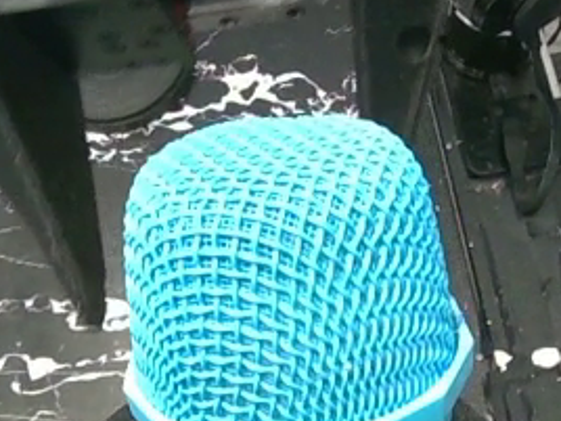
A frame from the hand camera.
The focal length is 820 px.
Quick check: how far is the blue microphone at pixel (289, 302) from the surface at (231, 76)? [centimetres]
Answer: 52.3 centimetres
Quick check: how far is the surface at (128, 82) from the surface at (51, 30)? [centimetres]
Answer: 37.9 centimetres
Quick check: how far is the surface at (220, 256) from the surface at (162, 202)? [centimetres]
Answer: 1.1 centimetres
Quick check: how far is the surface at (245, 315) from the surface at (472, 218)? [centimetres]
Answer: 47.6 centimetres
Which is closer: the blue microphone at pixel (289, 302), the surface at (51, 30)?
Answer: the blue microphone at pixel (289, 302)
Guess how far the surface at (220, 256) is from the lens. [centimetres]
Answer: 9.8 centimetres
